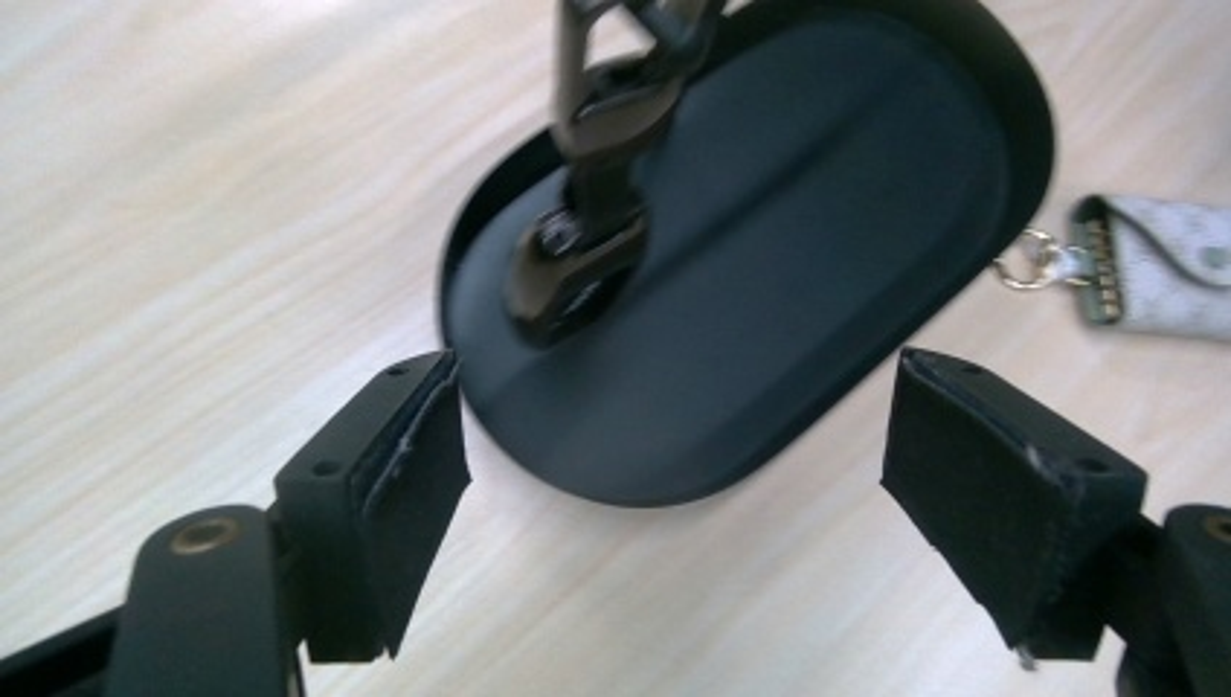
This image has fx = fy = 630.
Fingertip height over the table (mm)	142
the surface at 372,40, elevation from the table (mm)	0
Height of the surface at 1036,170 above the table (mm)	19
